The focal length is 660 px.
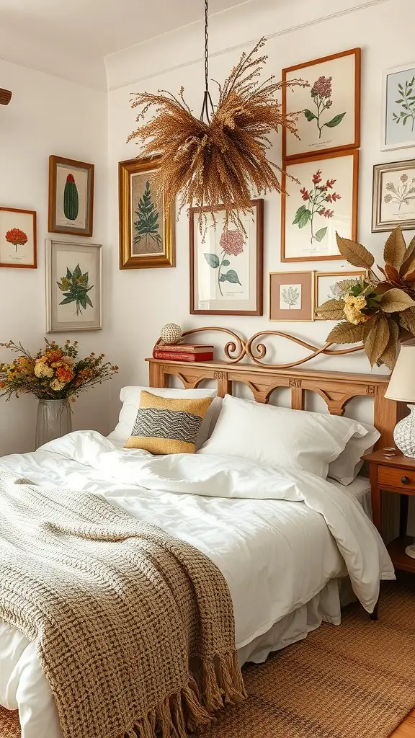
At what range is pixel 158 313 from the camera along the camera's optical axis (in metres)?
4.10

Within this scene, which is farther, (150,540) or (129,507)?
(129,507)

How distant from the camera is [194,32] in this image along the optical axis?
3689 mm

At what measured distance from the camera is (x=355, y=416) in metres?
3.17

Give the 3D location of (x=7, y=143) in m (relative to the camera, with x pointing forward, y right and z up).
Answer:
(3.73, -1.13, 1.27)

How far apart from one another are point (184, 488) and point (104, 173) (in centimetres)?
245

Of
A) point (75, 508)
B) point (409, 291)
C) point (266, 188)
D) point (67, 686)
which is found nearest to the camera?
point (67, 686)

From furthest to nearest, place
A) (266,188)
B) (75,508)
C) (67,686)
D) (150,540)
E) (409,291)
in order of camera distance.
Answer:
1. (266,188)
2. (409,291)
3. (75,508)
4. (150,540)
5. (67,686)

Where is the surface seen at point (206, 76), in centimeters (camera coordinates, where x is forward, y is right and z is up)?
(340, -1, 151)

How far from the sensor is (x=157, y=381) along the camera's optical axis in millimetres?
3943

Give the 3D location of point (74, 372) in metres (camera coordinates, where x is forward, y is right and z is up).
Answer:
(3.79, -0.76, -0.02)

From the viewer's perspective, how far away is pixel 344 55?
10.2 feet

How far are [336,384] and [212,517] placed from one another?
106 centimetres

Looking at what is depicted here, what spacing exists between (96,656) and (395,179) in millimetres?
2373

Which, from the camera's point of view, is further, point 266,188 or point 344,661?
point 266,188

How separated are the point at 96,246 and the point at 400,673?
302 centimetres

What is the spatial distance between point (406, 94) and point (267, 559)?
211cm

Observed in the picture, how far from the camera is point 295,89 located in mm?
3314

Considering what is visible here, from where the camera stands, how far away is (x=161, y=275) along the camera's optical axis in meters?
4.07

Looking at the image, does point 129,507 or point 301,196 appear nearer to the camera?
point 129,507

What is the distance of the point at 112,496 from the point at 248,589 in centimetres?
76

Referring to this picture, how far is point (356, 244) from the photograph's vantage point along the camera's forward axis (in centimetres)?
296

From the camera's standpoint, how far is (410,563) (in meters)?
2.73
